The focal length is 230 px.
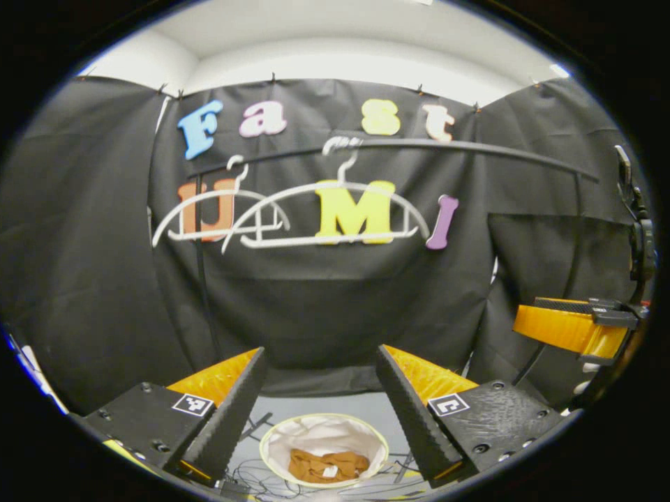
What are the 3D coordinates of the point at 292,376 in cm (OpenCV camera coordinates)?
(-20.6, 71.6, 94.6)

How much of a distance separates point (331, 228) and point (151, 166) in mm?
926

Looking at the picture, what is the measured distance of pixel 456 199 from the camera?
2.838 feet

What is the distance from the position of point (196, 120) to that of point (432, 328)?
1.599 meters

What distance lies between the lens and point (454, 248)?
0.902 meters

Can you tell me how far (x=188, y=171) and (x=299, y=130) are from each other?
531 mm

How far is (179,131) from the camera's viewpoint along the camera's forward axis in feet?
2.386

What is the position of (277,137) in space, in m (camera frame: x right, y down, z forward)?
(-0.233, -0.543, 0.798)

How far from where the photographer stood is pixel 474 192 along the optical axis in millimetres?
852

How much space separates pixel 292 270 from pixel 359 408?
858 mm

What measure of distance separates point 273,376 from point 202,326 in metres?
0.457

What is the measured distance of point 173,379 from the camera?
729 millimetres

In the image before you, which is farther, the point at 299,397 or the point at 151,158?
the point at 299,397

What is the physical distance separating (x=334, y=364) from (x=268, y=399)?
1.455 ft

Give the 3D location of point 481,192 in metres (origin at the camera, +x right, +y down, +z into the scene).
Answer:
(0.678, -0.309, 0.840)

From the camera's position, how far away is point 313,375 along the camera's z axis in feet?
3.133

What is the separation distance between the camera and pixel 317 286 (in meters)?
0.873

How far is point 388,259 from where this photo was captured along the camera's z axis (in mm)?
883

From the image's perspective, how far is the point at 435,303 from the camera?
93.2 centimetres
